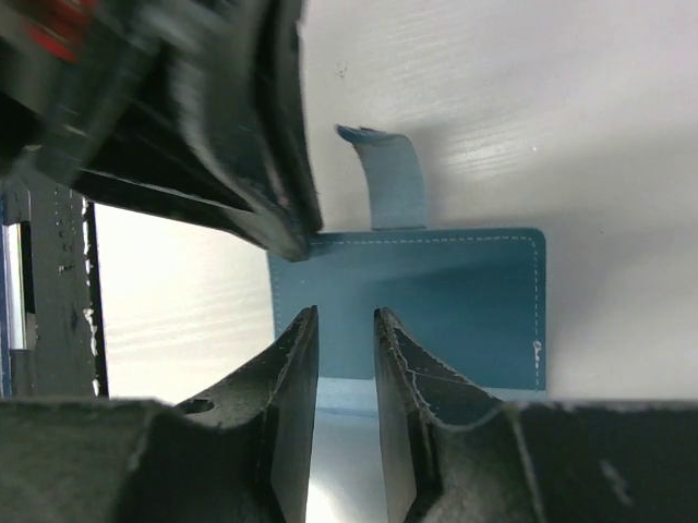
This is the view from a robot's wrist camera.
Q1. Is it the case that the point at (45, 300) is closer to the camera than the point at (580, 46)? Answer yes or no.
A1. No.

Q2. What's the depth of the point at (360, 416) in this frame?
A2. 18.7cm.

Q3. At what distance from the camera does the point at (360, 226) appear?
A3. 20.0cm.

